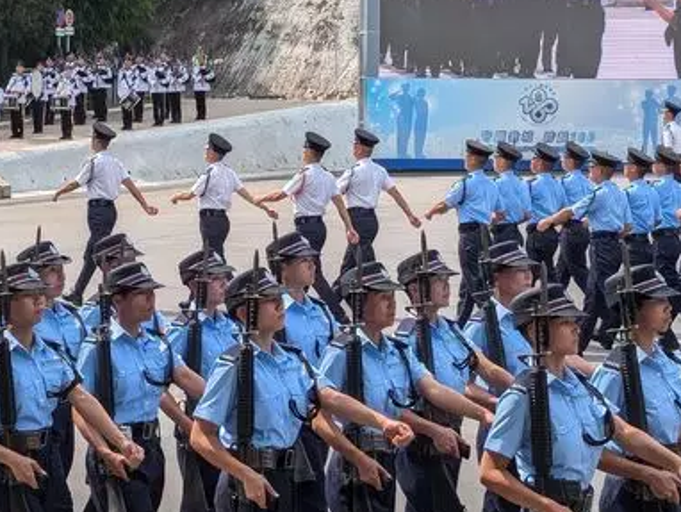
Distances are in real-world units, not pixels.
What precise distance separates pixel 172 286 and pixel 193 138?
17.1 meters

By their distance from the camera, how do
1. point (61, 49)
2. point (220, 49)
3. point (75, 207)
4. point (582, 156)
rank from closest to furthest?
point (582, 156) < point (75, 207) < point (61, 49) < point (220, 49)

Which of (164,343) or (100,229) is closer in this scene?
(164,343)

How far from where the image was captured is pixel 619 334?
7812 millimetres

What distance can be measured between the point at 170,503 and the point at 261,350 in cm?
436

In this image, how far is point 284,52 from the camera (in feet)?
184

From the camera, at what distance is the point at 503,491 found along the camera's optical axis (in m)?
7.01

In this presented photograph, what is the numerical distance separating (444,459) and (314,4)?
4827 cm

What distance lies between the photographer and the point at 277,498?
779cm

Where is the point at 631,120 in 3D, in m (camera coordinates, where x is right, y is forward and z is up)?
(5.15, 34.87, 2.40)

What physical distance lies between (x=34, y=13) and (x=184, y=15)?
1191cm

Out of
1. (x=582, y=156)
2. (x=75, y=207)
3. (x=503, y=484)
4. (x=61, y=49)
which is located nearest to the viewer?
(x=503, y=484)

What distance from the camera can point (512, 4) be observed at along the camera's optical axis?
115ft

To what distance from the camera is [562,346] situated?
7332 mm

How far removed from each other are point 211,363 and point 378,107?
26.1m

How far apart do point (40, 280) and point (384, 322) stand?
1492mm

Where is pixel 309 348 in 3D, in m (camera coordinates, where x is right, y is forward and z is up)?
(-0.16, 9.78, -0.46)

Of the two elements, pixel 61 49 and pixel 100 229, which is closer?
pixel 100 229

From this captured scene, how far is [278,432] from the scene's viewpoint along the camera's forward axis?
7.95 m

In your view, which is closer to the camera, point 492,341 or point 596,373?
point 596,373

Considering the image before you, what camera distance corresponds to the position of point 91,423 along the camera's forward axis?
7897 mm

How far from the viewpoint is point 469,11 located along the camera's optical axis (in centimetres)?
3488

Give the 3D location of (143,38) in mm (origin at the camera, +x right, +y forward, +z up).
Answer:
(-5509, 54509, 6079)
